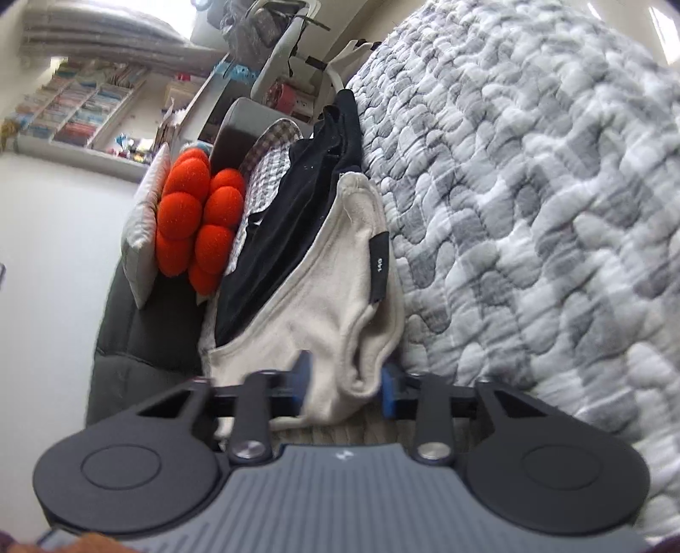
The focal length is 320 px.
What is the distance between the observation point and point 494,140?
0.131 m

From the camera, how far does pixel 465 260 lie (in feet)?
0.438

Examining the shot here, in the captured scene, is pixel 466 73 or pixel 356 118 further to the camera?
pixel 356 118

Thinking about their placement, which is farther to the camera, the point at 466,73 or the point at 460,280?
the point at 466,73

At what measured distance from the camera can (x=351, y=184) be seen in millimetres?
169

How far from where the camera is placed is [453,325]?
5.20 inches

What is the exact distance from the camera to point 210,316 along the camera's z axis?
880 mm

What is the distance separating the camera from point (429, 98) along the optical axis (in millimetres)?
181

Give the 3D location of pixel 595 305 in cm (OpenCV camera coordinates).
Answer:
(8.4, 0.8, 8.0)

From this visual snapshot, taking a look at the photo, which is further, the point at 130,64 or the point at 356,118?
the point at 130,64

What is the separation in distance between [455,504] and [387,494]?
0.012 metres

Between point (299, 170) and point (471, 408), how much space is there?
298 mm

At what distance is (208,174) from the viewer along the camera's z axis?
0.787 meters

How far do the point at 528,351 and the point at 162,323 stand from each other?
106.3 centimetres

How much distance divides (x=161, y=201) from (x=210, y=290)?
28.8 cm

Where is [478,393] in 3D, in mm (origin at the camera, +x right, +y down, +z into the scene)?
(39, 31, 80)

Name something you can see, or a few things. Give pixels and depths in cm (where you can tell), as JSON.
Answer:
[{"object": "orange ball-shaped cushion", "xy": [196, 225], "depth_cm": 75.9}, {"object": "checked cloth", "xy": [272, 144], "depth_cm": 80.9}, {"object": "black label", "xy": [378, 267], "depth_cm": 14.7}, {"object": "quilt", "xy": [531, 191], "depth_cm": 11.0}, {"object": "black garment", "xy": [297, 204]}, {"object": "white pillow", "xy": [142, 229], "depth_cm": 70.1}]

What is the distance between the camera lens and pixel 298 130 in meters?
0.757
